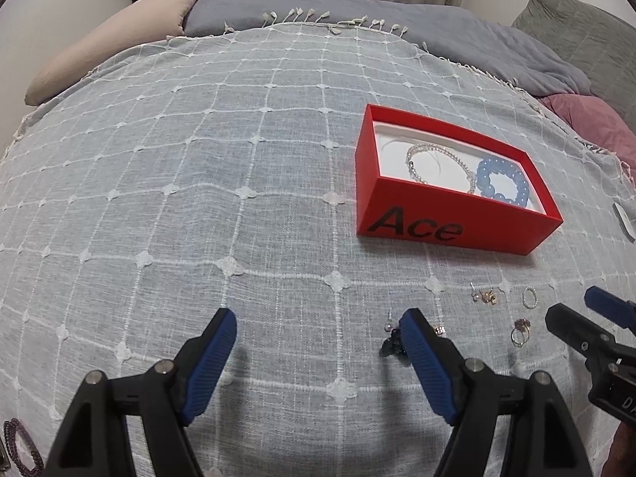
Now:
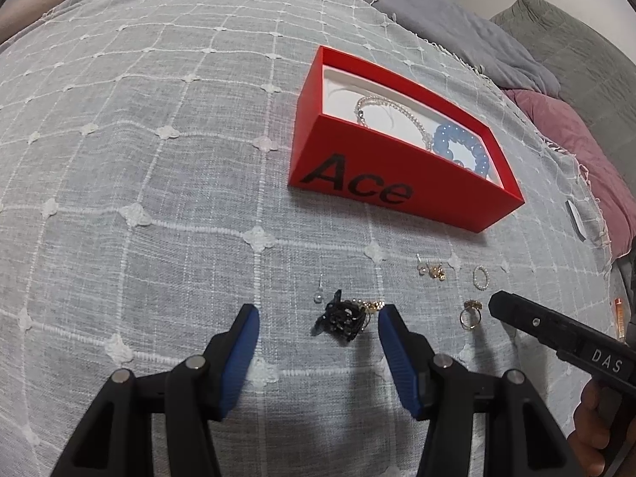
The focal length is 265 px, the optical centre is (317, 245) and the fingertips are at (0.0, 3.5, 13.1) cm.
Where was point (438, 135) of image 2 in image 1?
[480, 171]
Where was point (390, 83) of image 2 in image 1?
[434, 129]
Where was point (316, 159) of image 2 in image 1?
[379, 212]
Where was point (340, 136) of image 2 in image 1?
[397, 192]
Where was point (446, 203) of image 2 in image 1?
[493, 234]
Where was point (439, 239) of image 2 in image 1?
[490, 266]
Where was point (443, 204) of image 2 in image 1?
[491, 235]
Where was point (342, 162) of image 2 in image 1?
[401, 212]
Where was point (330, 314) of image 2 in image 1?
[394, 338]
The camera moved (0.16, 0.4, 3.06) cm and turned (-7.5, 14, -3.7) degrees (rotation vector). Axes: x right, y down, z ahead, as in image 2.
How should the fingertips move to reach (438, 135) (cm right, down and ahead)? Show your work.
In image 1: (480, 171)
Lens distortion: too large to triangulate
Depth ≈ 18.0 cm
Right of the camera ≈ 9.6 cm
Down from the camera ≈ -8.6 cm
From the fingertips = (right, down, depth) − fingertips = (9.6, -8.6, 18.0) − (0.0, 3.5, 13.1) = (9.6, -12.1, 4.9) cm
Would closing now pinch that exact spot? no
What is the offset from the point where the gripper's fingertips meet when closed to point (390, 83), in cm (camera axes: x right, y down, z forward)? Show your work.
In image 1: (434, 129)
Lens distortion: too large to triangulate
Depth ≈ 17.5 cm
Right of the camera ≈ 5.8 cm
Down from the camera ≈ -12.7 cm
From the fingertips = (right, down, depth) − fingertips = (5.8, -12.7, 17.5) − (0.0, 3.5, 13.1) = (5.8, -16.2, 4.4) cm
Would closing now pinch that exact spot? no
